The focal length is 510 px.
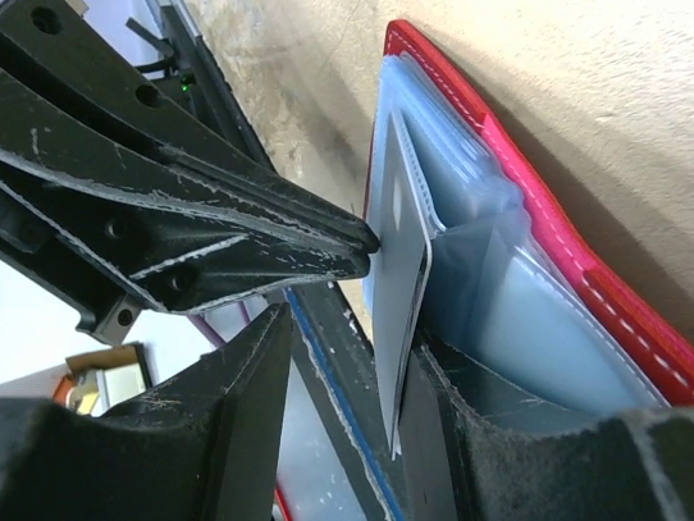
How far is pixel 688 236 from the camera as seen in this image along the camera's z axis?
88 millimetres

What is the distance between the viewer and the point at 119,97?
14.2 centimetres

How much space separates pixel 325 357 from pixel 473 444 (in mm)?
234

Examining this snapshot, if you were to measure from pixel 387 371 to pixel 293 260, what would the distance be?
4.3cm

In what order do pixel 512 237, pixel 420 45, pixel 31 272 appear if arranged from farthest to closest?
1. pixel 31 272
2. pixel 420 45
3. pixel 512 237

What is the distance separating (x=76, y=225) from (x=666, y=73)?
15.1 cm

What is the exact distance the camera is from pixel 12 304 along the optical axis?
2.434 m

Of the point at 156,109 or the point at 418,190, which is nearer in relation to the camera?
the point at 418,190

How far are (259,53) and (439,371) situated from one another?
0.214 m

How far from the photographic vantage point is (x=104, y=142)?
13.6 cm

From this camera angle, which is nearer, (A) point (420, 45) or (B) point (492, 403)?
(B) point (492, 403)

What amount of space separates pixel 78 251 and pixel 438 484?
13.2cm

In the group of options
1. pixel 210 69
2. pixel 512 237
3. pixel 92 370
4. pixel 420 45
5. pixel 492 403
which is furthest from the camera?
pixel 92 370

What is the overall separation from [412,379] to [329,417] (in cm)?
21.2

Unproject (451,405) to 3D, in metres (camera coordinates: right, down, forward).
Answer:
(0.016, 0.022, 0.076)

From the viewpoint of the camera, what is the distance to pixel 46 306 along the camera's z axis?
8.078 feet

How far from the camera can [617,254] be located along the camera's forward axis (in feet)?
0.334

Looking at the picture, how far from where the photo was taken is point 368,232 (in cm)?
14.7

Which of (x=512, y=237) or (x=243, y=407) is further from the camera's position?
(x=512, y=237)

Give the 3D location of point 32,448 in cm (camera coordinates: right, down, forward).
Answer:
(-2.1, 1.2, 3.3)

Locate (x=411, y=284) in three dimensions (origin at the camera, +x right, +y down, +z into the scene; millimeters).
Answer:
(15, 6, 120)

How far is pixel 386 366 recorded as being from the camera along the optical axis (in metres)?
0.149

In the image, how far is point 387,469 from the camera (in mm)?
249
